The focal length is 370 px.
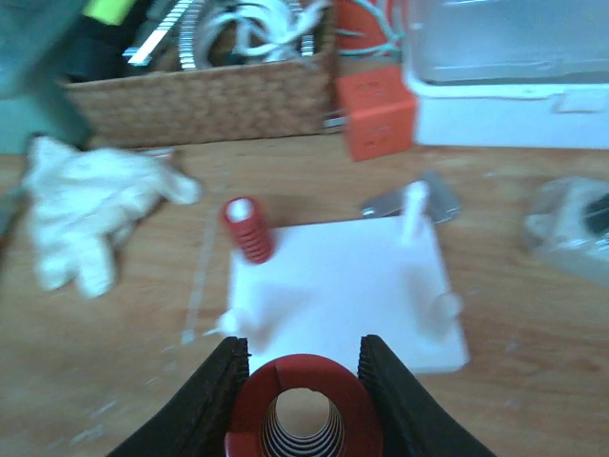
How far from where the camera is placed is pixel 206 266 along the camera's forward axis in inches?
12.41

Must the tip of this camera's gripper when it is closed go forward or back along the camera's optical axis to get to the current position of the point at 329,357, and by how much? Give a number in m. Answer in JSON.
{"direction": "forward", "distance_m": 0.151}

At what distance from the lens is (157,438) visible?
2.07 inches

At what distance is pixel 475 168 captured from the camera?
0.340m

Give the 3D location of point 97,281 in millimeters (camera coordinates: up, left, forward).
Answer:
(-46, 171, 308)

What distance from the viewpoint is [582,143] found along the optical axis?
326 mm

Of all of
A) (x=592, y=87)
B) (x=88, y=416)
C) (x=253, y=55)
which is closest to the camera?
(x=88, y=416)

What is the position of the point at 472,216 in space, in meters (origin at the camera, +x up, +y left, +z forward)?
(0.008, -0.145, 0.312)

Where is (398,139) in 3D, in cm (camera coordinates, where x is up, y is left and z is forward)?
(8.1, -9.0, 34.4)

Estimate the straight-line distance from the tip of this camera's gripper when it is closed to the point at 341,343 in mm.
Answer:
164

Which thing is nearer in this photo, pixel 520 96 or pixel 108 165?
pixel 520 96

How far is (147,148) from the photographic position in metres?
0.400

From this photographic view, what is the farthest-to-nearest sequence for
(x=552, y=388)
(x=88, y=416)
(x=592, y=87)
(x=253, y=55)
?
(x=253, y=55) > (x=592, y=87) > (x=88, y=416) > (x=552, y=388)

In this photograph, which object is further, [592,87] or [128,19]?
[128,19]

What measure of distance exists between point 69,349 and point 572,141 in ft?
1.505

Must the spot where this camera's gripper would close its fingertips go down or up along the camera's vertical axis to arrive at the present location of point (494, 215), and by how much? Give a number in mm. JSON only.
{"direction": "up", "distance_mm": 42}

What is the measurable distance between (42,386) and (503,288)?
1.155 feet

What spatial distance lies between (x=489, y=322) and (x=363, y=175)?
165mm

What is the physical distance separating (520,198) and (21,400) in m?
0.425

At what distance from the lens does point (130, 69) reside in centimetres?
35.7

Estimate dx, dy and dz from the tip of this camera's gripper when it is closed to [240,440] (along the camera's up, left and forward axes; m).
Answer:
(-0.012, 0.014, -0.018)

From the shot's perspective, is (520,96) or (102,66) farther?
(102,66)

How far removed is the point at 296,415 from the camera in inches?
9.53

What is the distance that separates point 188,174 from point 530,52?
1.029ft

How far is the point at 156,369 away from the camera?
27.0 cm

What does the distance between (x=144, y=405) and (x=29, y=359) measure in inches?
4.28

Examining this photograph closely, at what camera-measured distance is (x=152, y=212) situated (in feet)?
1.166
